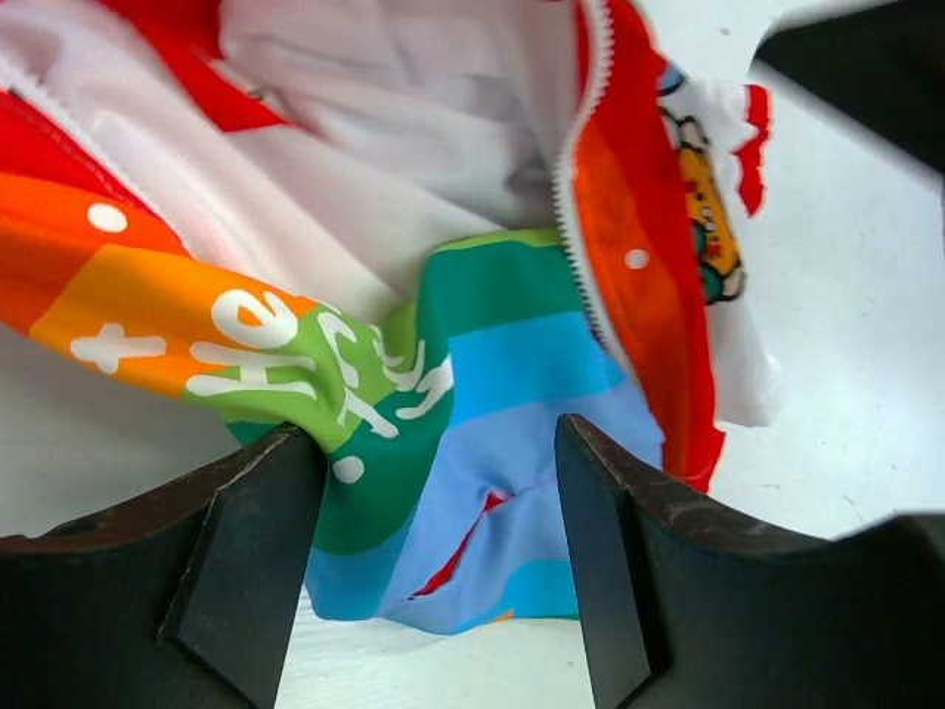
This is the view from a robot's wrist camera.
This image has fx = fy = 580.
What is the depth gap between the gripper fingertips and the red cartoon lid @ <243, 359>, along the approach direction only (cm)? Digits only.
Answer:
Red cartoon lid not visible
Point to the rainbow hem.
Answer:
<489, 443>
